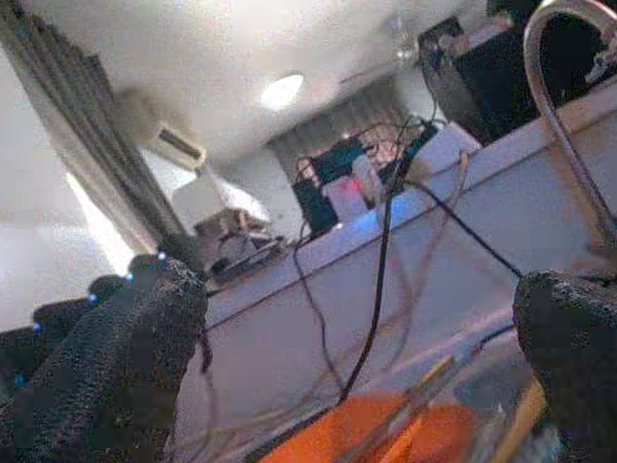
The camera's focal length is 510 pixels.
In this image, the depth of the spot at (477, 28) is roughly 30 inches.
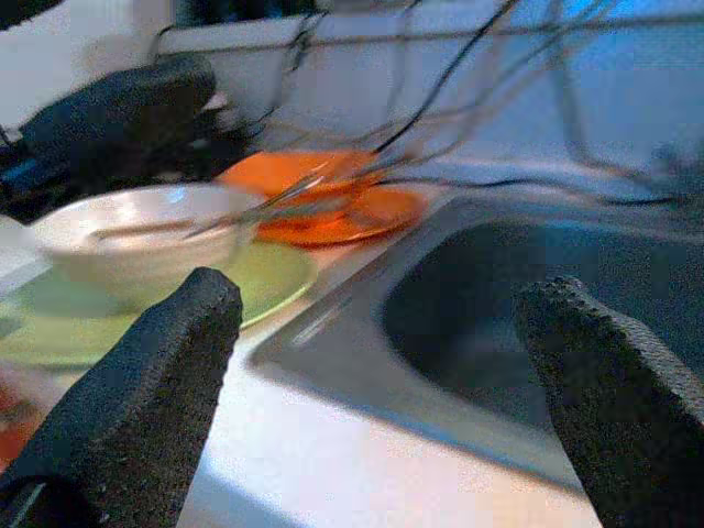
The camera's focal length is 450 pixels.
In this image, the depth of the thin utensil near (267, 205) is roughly 12 inches.
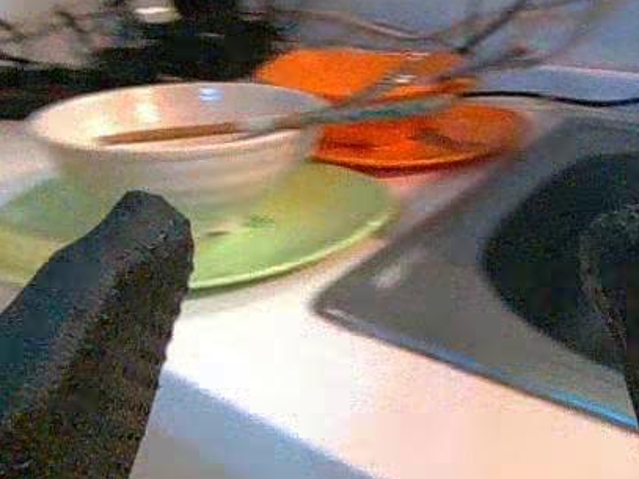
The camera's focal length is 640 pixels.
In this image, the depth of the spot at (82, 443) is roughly 3 inches.
